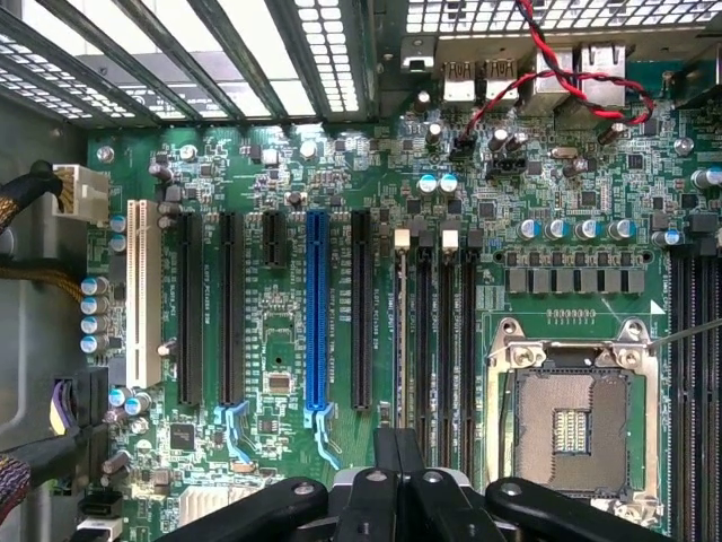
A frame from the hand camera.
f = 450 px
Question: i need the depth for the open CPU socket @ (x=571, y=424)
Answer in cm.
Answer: 20.0 cm

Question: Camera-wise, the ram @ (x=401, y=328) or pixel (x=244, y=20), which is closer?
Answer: Pixel (x=244, y=20)

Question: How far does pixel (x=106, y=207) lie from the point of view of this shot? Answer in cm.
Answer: 21.3 cm

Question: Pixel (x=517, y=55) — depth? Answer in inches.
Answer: 7.2 in

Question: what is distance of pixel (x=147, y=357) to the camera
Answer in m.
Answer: 0.201 m

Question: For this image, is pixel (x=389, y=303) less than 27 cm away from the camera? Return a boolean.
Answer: True

